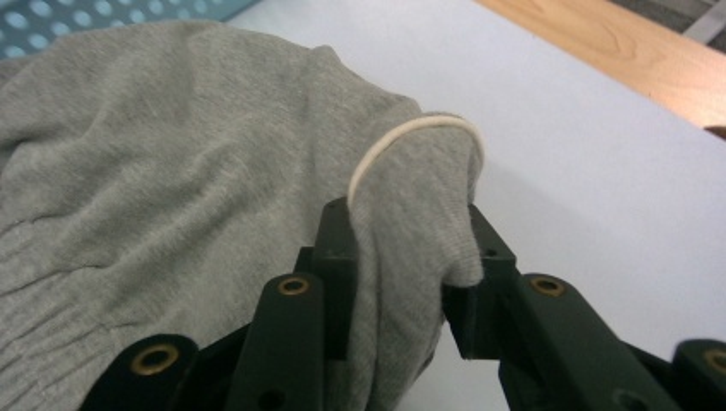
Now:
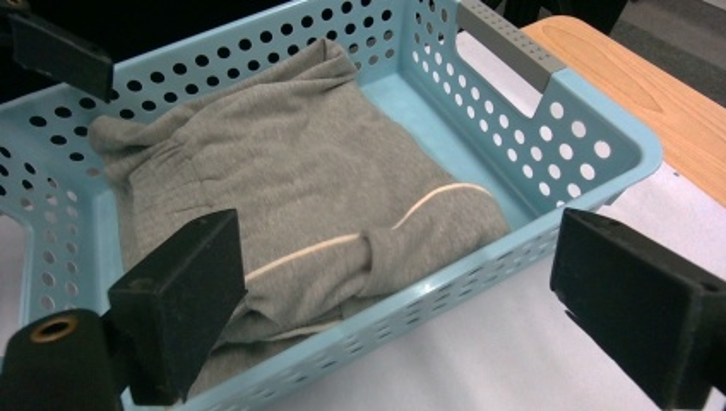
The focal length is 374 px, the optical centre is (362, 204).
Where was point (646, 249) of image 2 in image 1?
on the gripper
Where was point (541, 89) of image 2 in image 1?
out of view
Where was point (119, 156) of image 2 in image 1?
out of view
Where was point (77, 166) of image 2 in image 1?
out of view
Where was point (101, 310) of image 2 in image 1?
out of view
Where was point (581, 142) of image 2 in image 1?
out of view
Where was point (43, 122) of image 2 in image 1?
out of view
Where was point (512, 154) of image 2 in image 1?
out of view
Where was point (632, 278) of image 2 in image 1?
on the gripper
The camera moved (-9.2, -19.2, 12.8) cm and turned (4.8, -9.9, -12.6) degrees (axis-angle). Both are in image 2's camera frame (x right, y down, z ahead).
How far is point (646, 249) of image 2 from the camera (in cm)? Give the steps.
In image 1: it moves with the camera, so can't triangulate
Depth by eye ~ 7.0 cm
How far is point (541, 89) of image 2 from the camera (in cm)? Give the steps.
In image 1: out of view, so can't triangulate
Depth by eye ~ 18.8 cm
